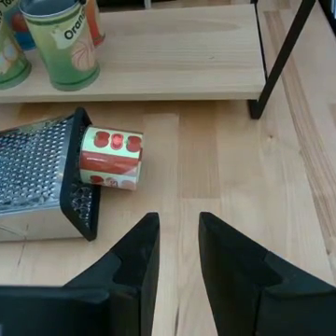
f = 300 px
the red-labelled can at (113,158) physical width - 0.06 meters
the red-labelled can at (113,158) range from camera - 0.30 meters
